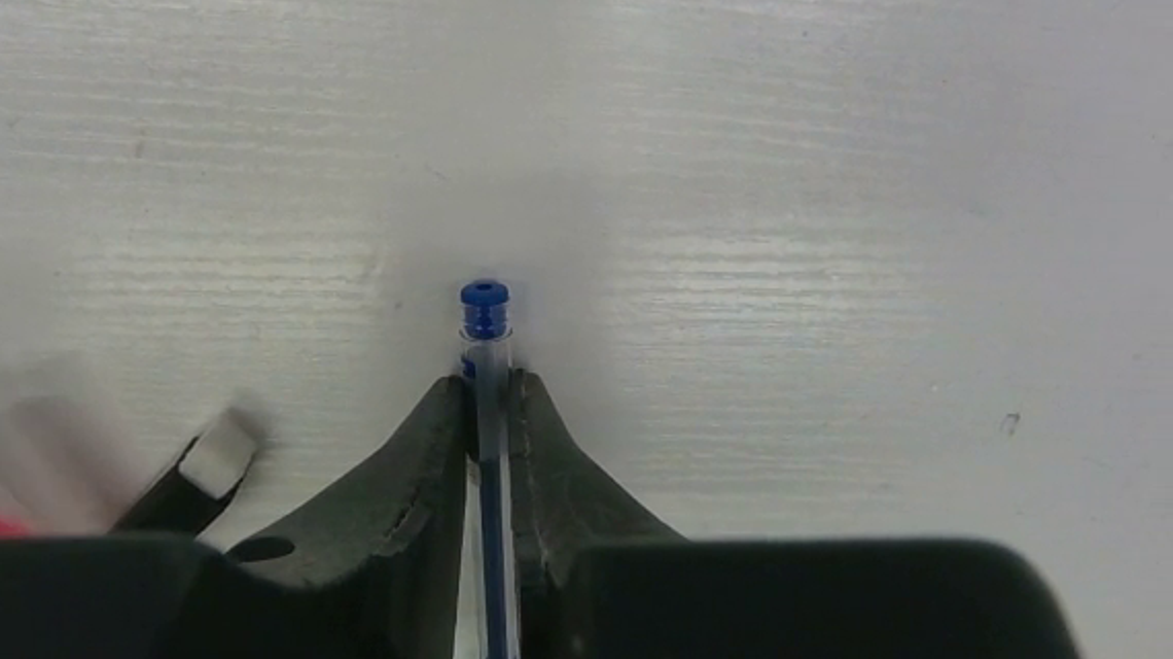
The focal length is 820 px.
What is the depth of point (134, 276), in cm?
14.2
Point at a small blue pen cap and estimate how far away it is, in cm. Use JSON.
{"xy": [484, 299], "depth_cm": 14.0}
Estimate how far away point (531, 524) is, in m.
0.08
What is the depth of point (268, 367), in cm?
14.8
